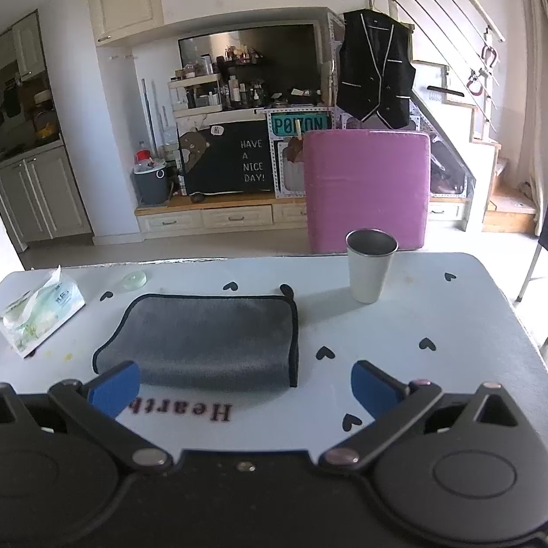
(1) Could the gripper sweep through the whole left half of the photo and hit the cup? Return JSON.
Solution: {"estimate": "no"}
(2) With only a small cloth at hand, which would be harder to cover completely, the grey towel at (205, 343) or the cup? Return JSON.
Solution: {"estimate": "the grey towel"}
